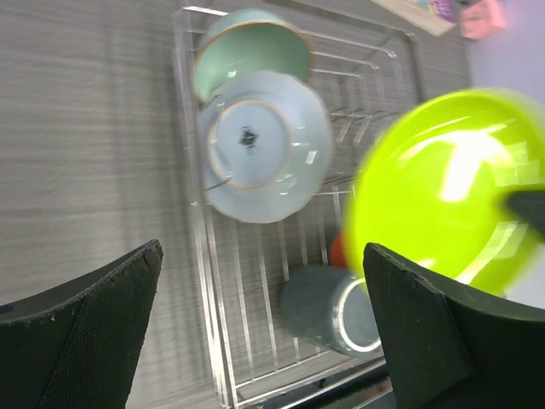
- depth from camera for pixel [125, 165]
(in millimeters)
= 337
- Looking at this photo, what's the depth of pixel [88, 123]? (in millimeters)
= 325
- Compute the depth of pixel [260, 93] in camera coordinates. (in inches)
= 12.1
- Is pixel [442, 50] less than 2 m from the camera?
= yes
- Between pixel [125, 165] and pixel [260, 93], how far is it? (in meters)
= 0.154
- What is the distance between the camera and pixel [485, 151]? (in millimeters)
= 221
